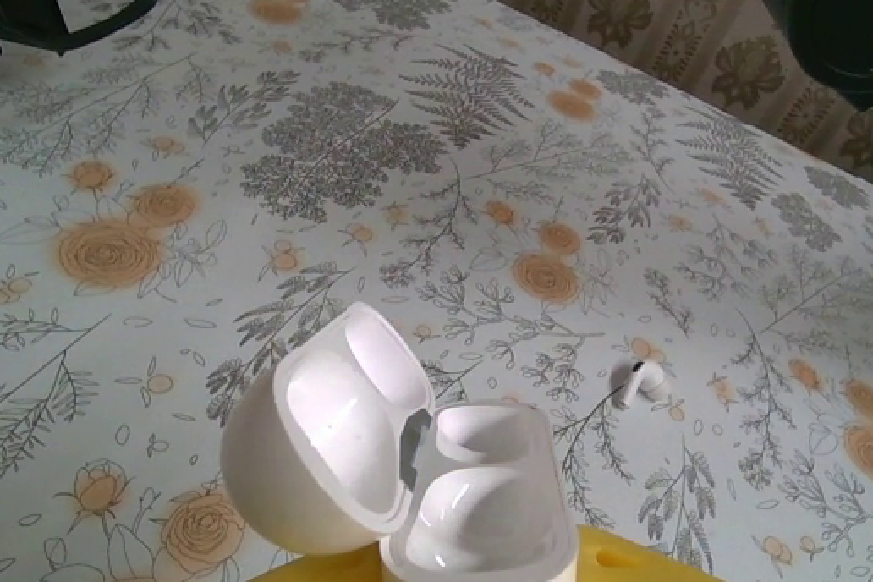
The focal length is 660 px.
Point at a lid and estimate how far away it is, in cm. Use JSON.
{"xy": [312, 461], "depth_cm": 6.0}
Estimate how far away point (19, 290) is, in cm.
27.0
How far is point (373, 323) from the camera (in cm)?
10.3
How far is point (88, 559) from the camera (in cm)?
21.1
